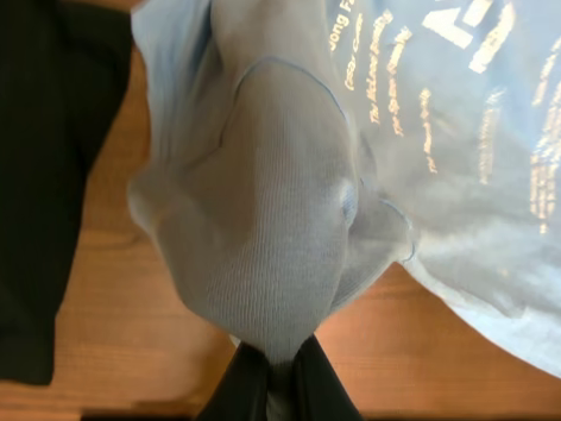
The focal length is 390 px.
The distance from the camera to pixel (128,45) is 0.282 m.
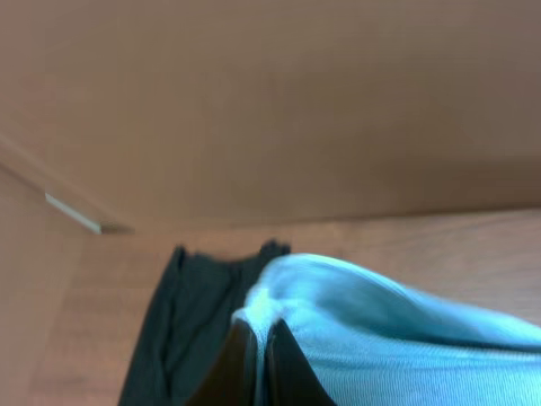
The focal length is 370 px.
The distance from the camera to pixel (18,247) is 0.574 m.
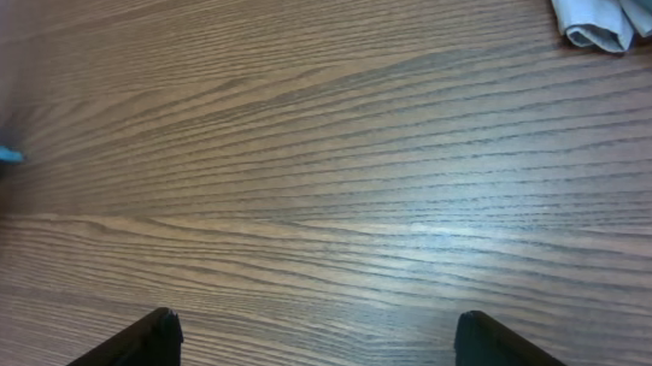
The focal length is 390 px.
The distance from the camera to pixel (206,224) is 0.313 m.
